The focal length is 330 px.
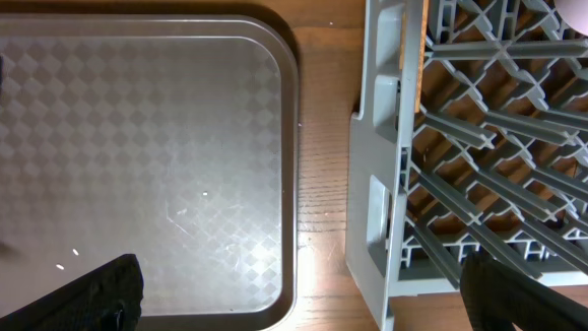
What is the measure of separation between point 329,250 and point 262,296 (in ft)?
0.28

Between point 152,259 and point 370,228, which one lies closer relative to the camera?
point 370,228

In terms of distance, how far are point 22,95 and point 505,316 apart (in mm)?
344

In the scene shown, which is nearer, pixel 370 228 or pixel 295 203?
pixel 370 228

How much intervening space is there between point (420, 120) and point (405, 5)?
11.9cm

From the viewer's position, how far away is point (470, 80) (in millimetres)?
263

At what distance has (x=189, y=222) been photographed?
1.022 feet

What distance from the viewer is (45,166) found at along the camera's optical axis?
11.27 inches

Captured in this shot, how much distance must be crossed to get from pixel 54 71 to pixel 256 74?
0.16 m

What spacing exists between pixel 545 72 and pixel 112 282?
1.055 ft

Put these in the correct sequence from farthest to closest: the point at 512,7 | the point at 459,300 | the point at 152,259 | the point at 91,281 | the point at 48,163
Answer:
the point at 459,300 > the point at 152,259 > the point at 48,163 > the point at 512,7 > the point at 91,281

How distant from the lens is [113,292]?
81mm

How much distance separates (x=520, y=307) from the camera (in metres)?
0.07

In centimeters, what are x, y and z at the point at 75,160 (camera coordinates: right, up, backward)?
(-19.1, 0.4, -28.6)

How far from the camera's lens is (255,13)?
0.846 ft

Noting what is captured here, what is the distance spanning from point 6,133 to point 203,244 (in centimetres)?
19.2

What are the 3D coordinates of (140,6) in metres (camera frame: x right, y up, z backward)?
(-0.118, 0.123, -0.251)

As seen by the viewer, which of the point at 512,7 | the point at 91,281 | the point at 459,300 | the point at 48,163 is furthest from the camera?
the point at 459,300

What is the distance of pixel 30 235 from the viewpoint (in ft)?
1.00

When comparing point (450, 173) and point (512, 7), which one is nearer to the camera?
point (512, 7)

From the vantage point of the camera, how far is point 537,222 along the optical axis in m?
0.30

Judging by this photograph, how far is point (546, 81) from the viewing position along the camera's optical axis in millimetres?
277

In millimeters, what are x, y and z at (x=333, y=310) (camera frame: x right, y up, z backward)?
(43, -156, -356)
